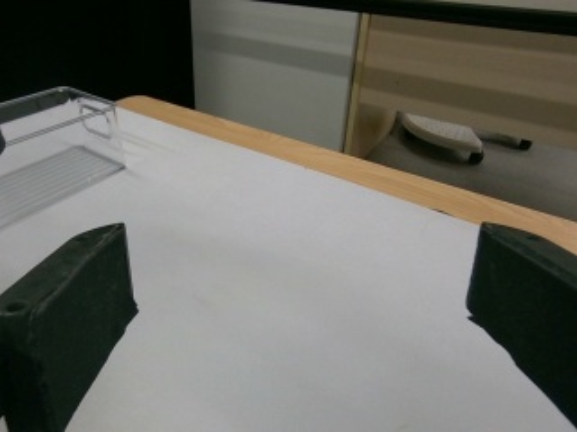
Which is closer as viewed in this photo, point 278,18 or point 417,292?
point 417,292

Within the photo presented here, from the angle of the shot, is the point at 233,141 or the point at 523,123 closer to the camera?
the point at 233,141

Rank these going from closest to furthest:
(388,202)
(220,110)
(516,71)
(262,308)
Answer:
(262,308), (388,202), (516,71), (220,110)

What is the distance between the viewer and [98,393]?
22.1 centimetres

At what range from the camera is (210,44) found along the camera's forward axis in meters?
1.695

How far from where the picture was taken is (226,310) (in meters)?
0.277

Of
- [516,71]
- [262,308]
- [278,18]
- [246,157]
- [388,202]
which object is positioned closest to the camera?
[262,308]

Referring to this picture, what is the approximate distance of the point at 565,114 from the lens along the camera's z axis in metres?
1.200

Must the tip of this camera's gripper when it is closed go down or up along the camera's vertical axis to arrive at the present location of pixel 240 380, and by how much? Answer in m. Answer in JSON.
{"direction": "down", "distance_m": 0.093}

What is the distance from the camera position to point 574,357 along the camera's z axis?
0.072 m

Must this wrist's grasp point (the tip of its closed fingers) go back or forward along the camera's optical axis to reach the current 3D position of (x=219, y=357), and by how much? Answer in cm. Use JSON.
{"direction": "forward", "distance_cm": 13.3}

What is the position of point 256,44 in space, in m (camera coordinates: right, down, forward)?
(-0.128, -0.696, 1.575)

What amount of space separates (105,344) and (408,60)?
1453 millimetres

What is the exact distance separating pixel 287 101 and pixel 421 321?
1.464 meters

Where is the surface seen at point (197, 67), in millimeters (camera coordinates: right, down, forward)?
(-425, -693, 1802)

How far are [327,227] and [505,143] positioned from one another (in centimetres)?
199.6

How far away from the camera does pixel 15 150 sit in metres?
0.416

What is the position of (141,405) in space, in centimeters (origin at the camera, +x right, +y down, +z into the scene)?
(-8.4, 10.8, 21.8)

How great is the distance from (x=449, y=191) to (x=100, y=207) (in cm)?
38.0

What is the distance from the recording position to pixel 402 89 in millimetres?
1407

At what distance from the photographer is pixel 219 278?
0.993ft

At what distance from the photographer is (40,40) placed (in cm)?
97.9

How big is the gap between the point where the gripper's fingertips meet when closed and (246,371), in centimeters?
15.7

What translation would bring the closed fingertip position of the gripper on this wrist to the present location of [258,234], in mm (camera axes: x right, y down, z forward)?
(-29, 10, 235)

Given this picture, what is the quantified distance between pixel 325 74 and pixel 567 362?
4.984 feet

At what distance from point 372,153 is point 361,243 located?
5.233 feet

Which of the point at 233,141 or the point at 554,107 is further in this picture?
the point at 554,107
